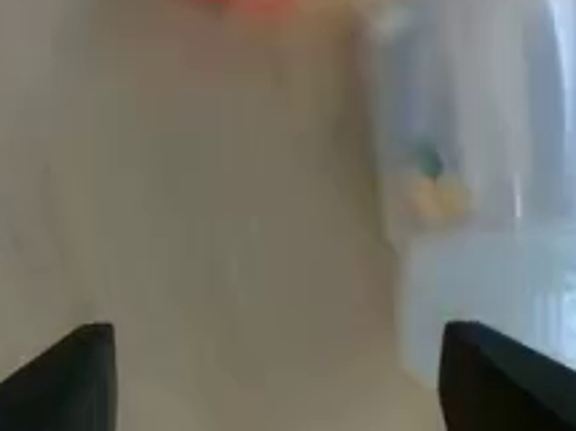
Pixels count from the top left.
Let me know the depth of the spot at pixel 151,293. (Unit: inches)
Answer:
roughly 5.2in
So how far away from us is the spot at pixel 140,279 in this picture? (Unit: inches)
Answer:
roughly 5.2in
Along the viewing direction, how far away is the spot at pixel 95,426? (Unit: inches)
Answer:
roughly 3.4in
